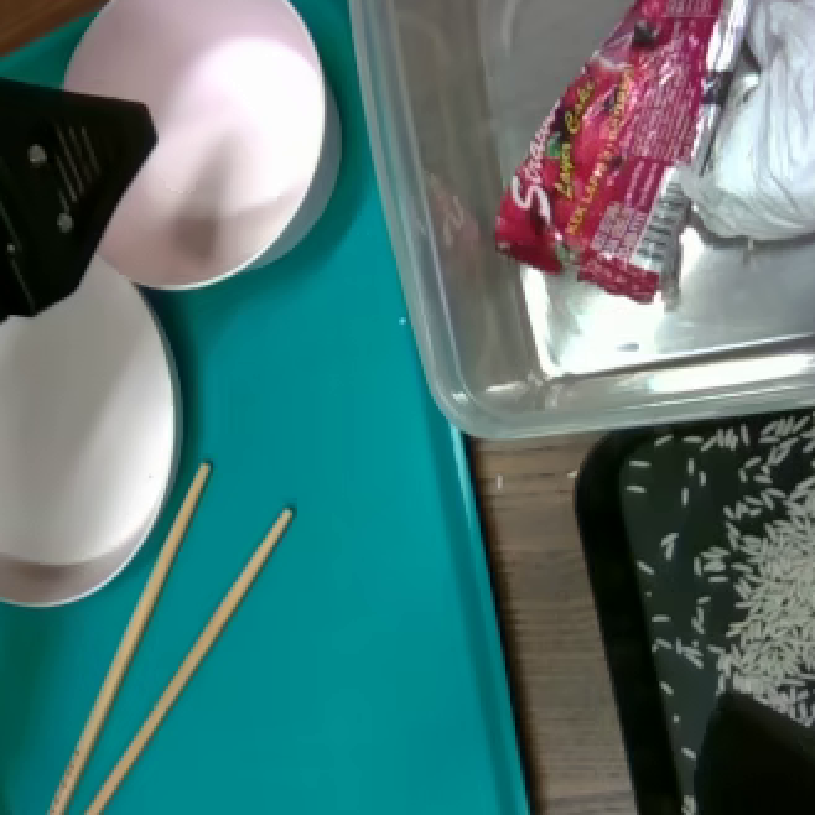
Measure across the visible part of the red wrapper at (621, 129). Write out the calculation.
Real size ≈ 4.7 cm
Endpoints: (553, 109), (696, 151)
Apparent size = √((696 − 553)² + (151 − 109)²) = 149 px
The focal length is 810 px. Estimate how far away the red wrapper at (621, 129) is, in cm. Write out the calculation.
Distance = focal length × real size ÷ apparent size = 810 × 4.7 ÷ 149 = 25.6 cm
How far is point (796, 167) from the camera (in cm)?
22.8
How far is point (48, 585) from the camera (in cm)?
40.2
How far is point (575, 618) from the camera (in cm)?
30.2
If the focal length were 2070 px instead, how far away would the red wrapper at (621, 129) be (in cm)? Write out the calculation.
Distance = focal length × real size ÷ apparent size = 2070 × 4.7 ÷ 149 = 65.3 cm
